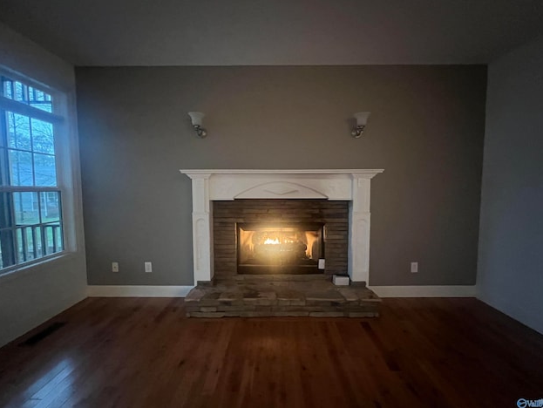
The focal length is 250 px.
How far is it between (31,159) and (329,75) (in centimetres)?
316

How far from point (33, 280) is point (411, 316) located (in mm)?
3647

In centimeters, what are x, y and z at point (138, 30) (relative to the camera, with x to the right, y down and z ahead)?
(-114, -148, 217)

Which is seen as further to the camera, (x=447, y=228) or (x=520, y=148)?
(x=447, y=228)

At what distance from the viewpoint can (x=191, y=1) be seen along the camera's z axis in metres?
1.82

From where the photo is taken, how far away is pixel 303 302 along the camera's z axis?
2547mm

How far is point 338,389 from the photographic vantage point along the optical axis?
1.64 m

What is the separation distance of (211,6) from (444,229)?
10.4 feet

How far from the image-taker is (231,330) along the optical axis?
2.33 metres

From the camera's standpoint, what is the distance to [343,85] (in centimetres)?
281

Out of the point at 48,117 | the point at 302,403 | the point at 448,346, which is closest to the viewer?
the point at 302,403

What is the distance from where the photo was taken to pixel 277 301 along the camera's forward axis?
256 cm

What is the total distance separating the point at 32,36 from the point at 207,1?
173cm

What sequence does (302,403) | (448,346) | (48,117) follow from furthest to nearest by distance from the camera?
(48,117)
(448,346)
(302,403)

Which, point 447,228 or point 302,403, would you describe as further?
point 447,228

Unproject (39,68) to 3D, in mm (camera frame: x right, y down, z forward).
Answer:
(-2208, -1291, 2428)

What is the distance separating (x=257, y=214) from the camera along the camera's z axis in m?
3.05

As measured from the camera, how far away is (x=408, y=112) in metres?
2.83

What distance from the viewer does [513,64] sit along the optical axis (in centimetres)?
248

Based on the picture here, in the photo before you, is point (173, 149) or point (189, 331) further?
point (173, 149)

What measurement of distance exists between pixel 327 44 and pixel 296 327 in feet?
8.69

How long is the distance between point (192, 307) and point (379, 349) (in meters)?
1.75

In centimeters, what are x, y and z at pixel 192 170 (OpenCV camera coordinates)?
(-86, -36, 275)
